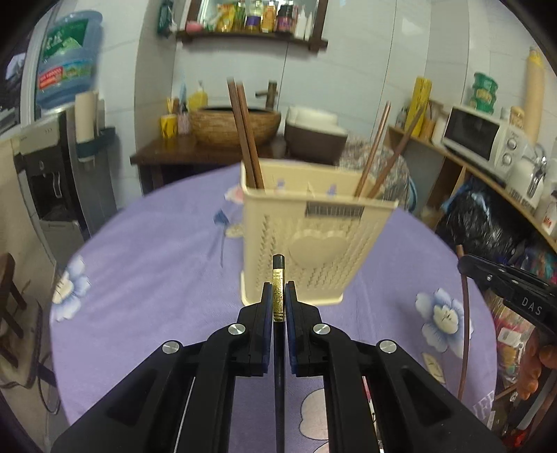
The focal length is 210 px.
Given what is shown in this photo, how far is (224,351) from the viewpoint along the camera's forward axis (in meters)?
0.065

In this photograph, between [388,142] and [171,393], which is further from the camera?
[388,142]

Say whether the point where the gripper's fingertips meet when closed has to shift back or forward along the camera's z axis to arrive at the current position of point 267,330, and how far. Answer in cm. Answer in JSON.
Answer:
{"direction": "back", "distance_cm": 5.0}

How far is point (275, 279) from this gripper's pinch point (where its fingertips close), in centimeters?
0.8

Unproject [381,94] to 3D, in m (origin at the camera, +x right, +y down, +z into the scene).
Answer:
(0.608, -0.825, 0.965)

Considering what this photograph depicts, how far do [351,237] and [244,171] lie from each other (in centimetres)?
11.4

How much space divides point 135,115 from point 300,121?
63.6 cm

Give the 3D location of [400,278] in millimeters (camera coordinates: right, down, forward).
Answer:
(207, 76, 317)

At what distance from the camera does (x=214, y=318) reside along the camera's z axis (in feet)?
0.739

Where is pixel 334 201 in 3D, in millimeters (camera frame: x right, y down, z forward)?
(43, -25, 163)

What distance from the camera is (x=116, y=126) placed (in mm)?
589

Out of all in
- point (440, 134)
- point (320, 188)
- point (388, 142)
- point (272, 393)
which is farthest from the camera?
point (388, 142)

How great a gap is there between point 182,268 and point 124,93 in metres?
0.780

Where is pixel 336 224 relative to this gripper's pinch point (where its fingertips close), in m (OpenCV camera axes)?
(0.050, -0.043, 0.048)

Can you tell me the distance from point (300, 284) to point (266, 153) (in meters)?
0.626

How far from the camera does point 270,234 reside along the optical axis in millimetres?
177

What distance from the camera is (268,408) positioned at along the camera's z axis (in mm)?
153

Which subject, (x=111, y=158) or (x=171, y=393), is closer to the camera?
(x=171, y=393)

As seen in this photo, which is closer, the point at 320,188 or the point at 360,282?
the point at 320,188

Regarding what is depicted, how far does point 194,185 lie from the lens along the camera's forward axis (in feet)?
1.510

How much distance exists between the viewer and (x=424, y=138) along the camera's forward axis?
861 mm

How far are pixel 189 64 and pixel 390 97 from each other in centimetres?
115.7

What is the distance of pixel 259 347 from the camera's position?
72mm

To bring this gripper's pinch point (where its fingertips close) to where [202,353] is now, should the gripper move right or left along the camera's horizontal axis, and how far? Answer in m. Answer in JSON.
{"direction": "left", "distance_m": 0.026}

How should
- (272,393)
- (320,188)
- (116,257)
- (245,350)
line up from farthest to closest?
(116,257) > (320,188) > (272,393) > (245,350)

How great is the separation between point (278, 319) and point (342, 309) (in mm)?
180

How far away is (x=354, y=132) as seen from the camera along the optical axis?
3.660 ft
